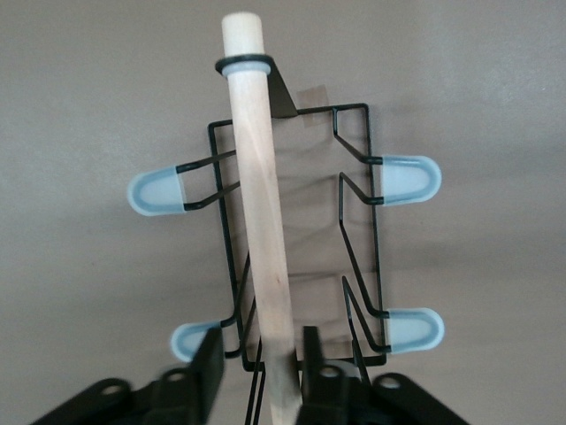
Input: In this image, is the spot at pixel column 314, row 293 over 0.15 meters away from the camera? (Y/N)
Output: Y
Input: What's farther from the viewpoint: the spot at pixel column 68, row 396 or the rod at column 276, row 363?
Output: the spot at pixel column 68, row 396
